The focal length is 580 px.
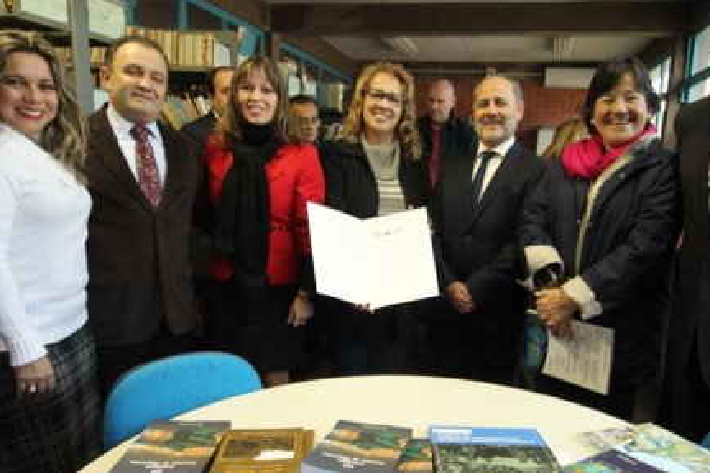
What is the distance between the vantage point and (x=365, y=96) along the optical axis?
2.52 meters

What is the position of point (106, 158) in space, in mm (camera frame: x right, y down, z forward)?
(-830, -256, 2076)

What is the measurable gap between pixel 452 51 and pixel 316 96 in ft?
11.3

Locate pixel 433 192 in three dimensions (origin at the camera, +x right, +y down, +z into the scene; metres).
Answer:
(0.37, -0.20, 2.72)

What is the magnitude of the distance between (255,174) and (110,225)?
0.56 meters

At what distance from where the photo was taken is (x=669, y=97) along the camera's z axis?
274 inches

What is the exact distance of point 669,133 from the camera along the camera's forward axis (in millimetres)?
6919

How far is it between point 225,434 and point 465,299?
136 cm

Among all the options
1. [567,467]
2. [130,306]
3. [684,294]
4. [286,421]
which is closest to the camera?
[567,467]

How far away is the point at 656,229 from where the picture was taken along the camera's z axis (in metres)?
1.90

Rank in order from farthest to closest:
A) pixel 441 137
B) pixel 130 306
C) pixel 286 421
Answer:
pixel 441 137 > pixel 130 306 > pixel 286 421

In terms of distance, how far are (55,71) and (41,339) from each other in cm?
79

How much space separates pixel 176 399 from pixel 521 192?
1.56 m

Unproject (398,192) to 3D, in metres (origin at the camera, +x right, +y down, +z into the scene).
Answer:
(0.20, -0.18, 2.56)

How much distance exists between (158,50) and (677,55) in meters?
6.46

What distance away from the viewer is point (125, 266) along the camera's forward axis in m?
2.07

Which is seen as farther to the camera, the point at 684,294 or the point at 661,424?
the point at 661,424

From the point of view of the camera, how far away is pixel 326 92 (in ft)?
27.9

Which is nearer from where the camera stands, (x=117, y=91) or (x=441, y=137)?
(x=117, y=91)

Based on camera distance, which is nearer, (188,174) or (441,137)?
(188,174)

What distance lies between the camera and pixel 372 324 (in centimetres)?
248

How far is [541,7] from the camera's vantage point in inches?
275

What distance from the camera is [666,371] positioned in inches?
75.1
